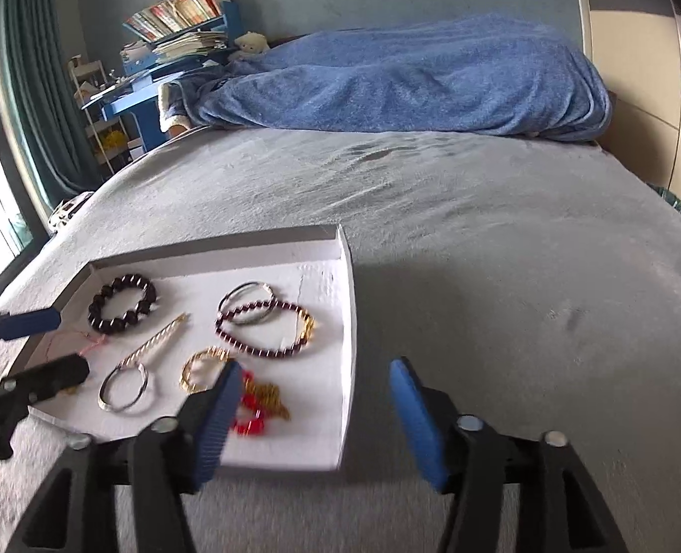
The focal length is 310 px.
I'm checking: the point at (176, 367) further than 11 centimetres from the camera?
yes
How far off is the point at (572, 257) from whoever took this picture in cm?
The camera is 25.2 centimetres from the point at (572, 257).
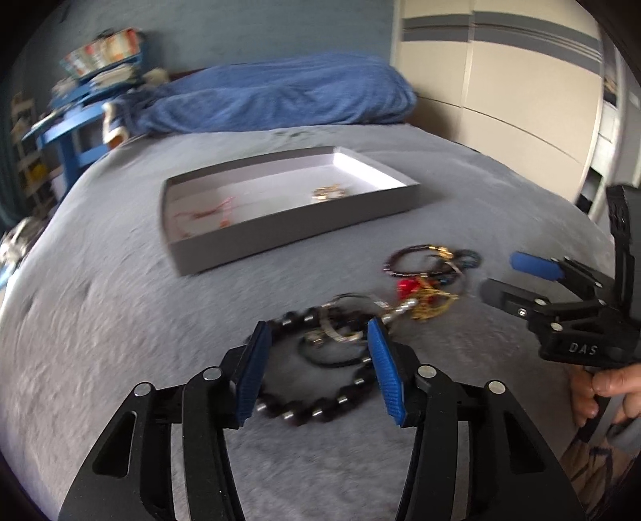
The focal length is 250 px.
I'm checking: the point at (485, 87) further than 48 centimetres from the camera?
yes
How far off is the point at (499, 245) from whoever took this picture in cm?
The camera is 25.5 centimetres from the point at (499, 245).
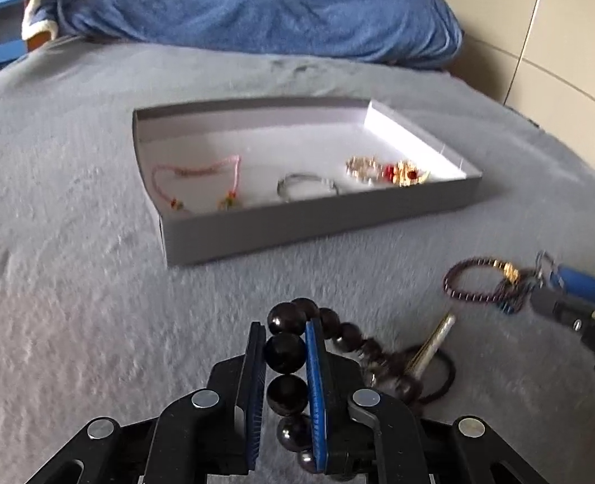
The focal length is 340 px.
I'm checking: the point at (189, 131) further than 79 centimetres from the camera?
no
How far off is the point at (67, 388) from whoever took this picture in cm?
The camera is 12.4 centimetres from the point at (67, 388).
